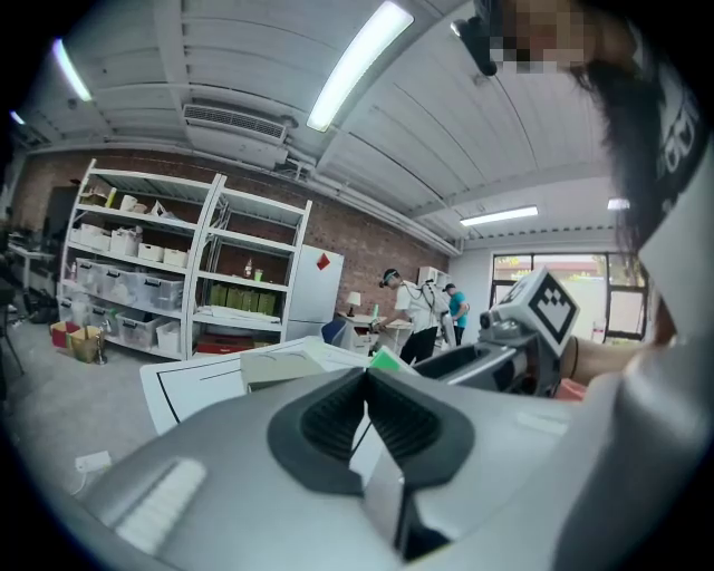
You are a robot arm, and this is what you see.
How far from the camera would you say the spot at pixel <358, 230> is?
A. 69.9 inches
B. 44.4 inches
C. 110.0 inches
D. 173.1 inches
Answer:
C. 110.0 inches
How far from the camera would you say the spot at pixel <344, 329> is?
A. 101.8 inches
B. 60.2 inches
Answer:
B. 60.2 inches
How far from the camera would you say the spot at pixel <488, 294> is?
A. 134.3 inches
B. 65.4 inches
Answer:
A. 134.3 inches
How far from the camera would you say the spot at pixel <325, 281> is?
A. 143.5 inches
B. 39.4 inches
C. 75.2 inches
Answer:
C. 75.2 inches
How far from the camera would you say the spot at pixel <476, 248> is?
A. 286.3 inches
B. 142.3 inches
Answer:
B. 142.3 inches
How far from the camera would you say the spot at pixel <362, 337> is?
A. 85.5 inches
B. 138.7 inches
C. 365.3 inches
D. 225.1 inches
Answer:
A. 85.5 inches
